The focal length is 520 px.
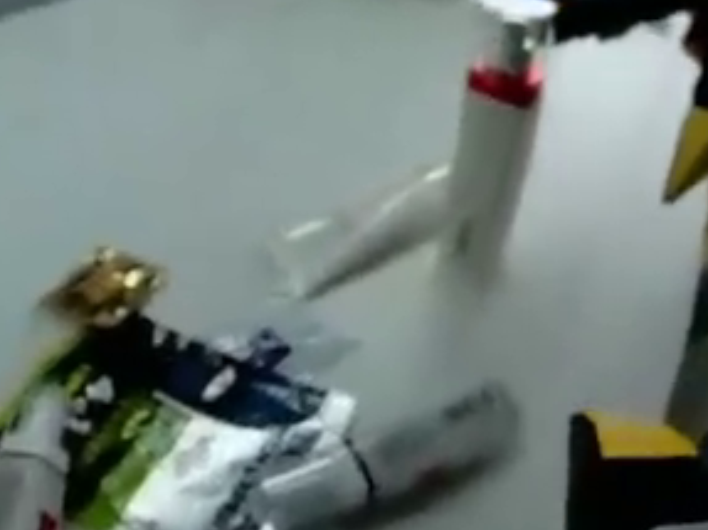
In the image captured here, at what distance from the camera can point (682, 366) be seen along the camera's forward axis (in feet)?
0.90

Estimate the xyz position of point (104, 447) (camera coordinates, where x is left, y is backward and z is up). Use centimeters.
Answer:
(11.1, -21.5, -8.9)

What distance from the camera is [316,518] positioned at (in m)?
0.19

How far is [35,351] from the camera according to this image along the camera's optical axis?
0.25 meters

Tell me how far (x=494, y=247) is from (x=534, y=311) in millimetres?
46

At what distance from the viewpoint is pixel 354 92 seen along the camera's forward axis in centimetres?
51.7

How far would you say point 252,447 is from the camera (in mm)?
226

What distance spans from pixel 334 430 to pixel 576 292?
181 mm

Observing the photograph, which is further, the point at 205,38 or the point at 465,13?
the point at 465,13

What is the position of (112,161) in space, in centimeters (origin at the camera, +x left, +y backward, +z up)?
(20.3, -40.3, 8.6)

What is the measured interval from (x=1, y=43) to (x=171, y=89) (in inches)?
17.83

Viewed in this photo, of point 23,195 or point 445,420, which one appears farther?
point 23,195

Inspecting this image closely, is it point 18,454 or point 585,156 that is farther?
point 585,156

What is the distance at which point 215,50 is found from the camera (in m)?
0.61

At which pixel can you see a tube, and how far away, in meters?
[20, 511], 0.161 meters

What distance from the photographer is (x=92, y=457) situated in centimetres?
21.0

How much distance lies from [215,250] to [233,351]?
3.40 inches

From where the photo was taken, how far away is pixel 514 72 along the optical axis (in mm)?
240
